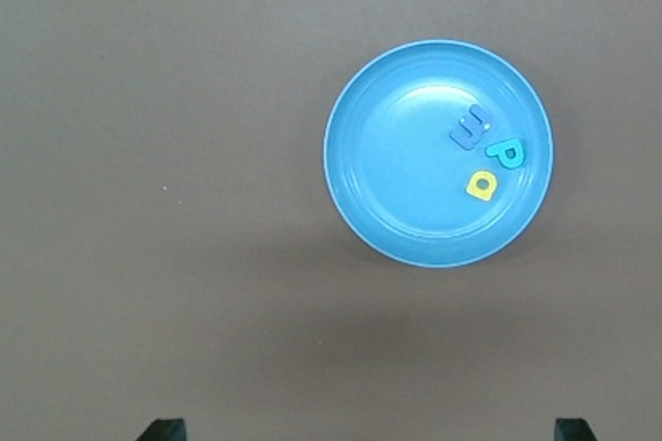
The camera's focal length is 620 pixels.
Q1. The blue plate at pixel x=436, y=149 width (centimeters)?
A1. 19.6 cm

